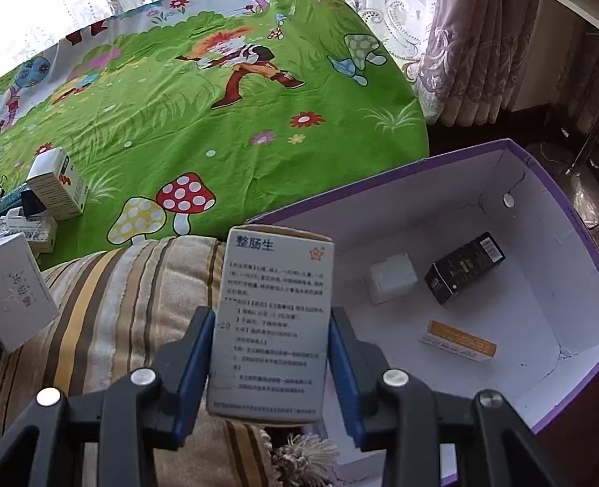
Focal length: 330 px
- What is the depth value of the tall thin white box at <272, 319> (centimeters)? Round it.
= 11
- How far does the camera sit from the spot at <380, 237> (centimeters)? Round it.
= 37
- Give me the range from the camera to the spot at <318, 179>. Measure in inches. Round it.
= 12
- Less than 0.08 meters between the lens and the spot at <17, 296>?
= no
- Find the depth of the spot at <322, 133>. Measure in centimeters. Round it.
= 33
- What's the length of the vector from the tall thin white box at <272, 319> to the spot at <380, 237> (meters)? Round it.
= 0.28
